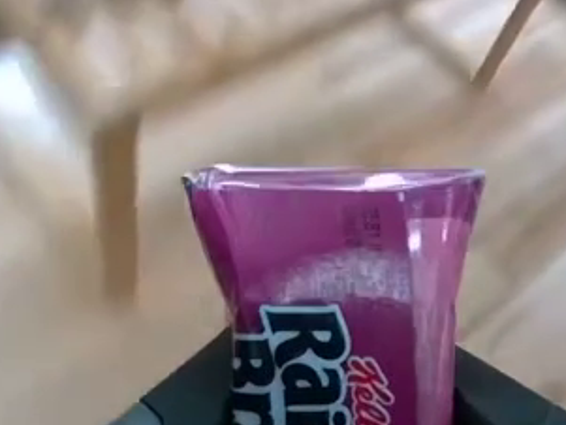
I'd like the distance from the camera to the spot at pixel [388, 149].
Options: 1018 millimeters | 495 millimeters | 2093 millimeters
495 millimeters

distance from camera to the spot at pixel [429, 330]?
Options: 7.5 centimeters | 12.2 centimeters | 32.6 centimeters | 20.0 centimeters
7.5 centimeters

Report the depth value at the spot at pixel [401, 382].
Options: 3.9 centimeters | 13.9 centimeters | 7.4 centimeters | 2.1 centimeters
7.4 centimeters

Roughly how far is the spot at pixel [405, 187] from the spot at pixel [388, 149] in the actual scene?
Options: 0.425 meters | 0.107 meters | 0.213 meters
0.425 meters

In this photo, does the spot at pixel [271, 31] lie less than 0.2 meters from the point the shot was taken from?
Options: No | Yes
No

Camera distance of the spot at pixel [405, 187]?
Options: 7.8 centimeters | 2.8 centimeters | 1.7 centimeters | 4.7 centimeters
7.8 centimeters

